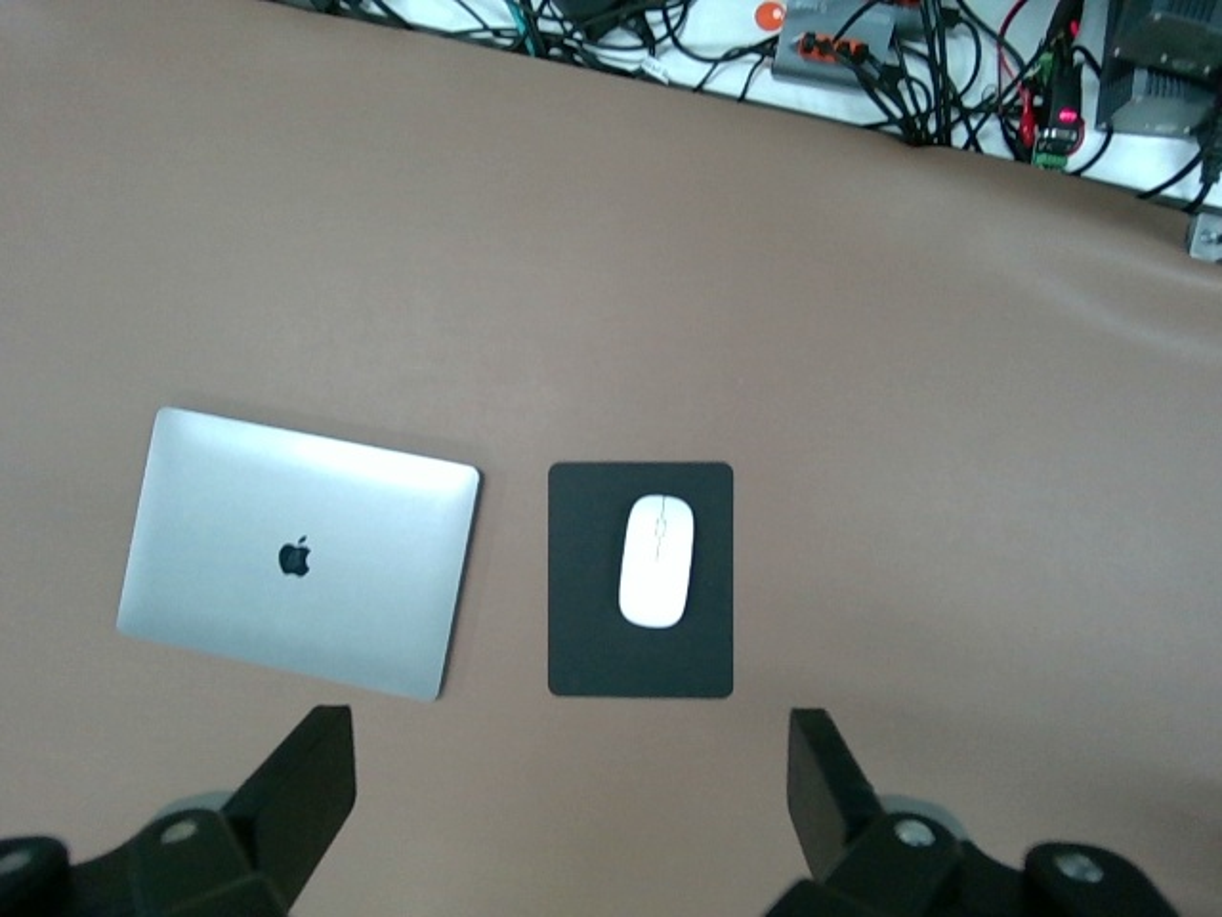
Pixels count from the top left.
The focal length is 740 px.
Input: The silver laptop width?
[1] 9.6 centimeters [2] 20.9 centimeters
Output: 2
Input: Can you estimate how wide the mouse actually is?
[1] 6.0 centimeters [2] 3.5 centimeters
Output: 1
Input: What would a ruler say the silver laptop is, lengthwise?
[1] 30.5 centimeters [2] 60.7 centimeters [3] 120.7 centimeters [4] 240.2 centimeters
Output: 1
